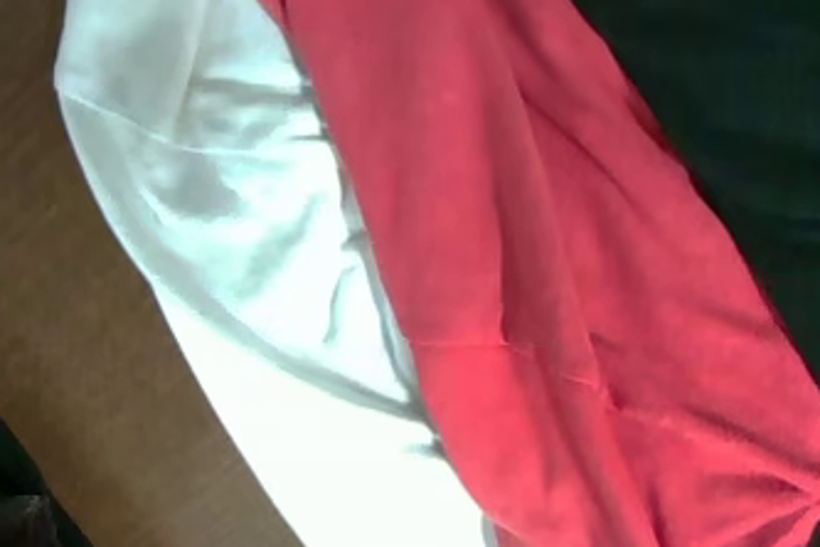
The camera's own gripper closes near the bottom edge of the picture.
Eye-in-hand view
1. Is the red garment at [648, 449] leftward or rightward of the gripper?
right
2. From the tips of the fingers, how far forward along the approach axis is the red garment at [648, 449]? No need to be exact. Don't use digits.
one hundred eleven millimetres
